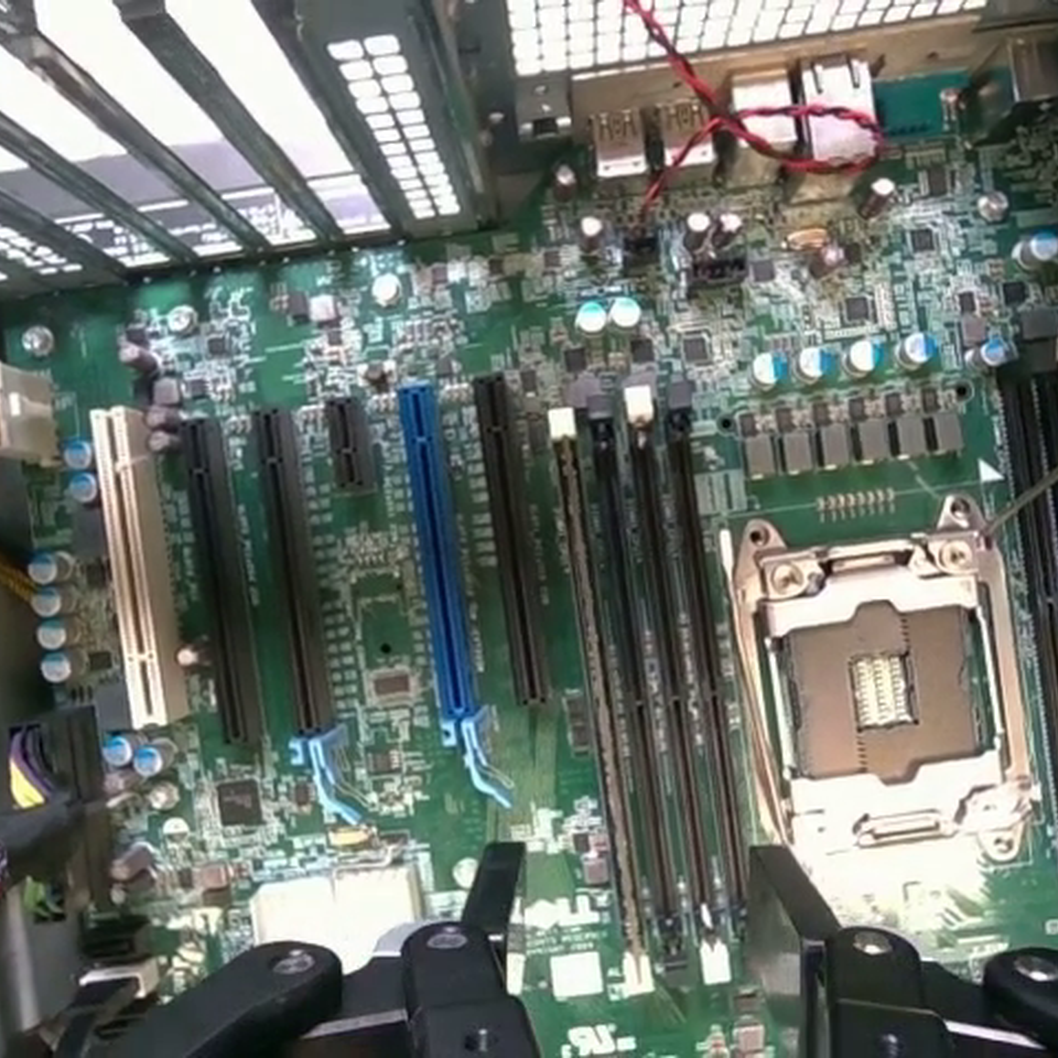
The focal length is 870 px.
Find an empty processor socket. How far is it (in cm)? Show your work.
Location: (878, 695)
Edges: (864, 540), (902, 844)
Apparent size = sqrt((902 - 864)^2 + (844 - 540)^2) = 306 px
True size: about 8.4 cm
Distance = focal length * true size / apparent size = 870 * 8.4 / 306 = 23.9 cm
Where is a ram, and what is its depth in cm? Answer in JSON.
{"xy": [596, 660], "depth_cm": 23.8}
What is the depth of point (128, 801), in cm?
24.3
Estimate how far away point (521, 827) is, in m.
0.242
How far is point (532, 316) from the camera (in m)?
0.242
